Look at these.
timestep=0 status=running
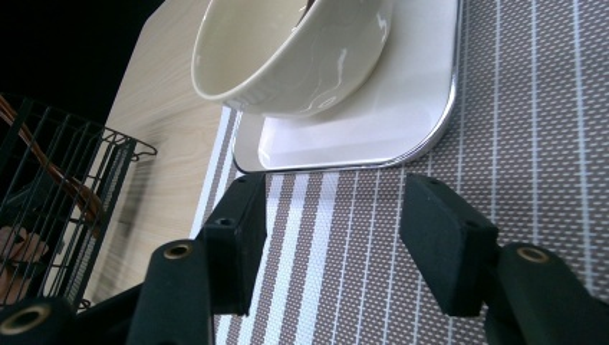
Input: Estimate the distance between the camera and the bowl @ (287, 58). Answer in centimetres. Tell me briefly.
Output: Around 12.2 cm.
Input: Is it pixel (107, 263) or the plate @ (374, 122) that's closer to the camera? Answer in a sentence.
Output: It's the plate @ (374, 122).
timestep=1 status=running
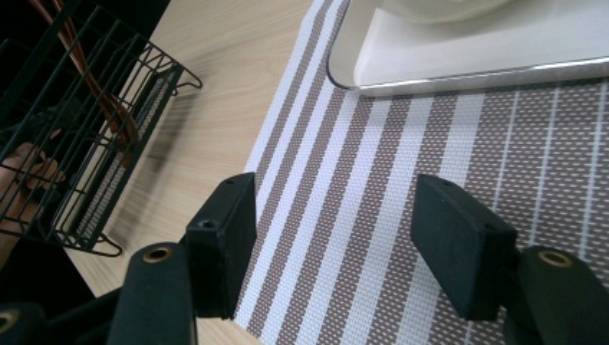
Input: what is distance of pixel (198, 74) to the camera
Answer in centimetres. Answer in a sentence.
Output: The depth is 37.0 cm.
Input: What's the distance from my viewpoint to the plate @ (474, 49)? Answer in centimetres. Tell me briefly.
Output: Around 14.4 cm.
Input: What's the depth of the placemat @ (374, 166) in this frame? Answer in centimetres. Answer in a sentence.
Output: The depth is 15.8 cm.
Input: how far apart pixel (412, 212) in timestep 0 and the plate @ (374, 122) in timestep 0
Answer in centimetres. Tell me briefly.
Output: Around 8.2 cm, point to point.
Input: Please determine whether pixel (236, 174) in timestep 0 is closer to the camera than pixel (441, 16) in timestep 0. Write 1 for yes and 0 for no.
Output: 0
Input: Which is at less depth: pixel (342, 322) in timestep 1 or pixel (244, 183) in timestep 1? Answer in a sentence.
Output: Pixel (244, 183) in timestep 1 is closest.
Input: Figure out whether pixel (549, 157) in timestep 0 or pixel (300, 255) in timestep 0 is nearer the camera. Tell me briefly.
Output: Pixel (549, 157) in timestep 0.
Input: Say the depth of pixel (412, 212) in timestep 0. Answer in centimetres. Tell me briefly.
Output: 9.2 cm or so.
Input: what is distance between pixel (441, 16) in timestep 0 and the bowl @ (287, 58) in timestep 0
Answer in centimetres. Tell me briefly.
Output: Approximately 9.0 cm.
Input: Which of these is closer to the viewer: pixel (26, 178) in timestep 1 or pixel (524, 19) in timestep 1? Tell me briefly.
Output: Should be pixel (524, 19) in timestep 1.
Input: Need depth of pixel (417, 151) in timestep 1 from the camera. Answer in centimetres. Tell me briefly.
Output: 14.6 cm from the camera.
